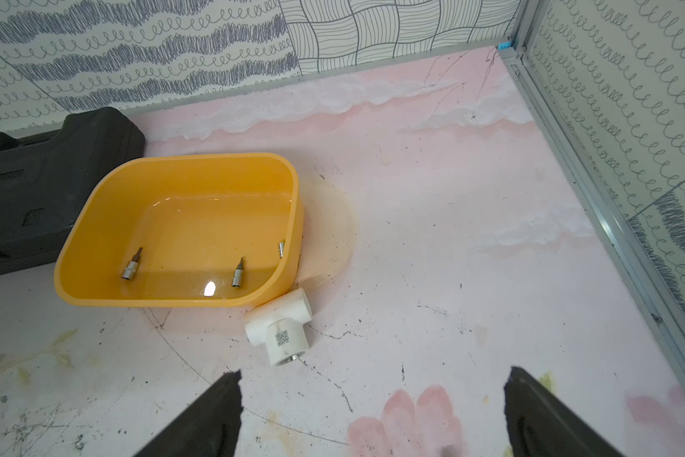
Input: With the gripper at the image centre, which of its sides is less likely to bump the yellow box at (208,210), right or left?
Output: right
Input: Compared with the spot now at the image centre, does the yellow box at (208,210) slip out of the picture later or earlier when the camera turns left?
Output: later
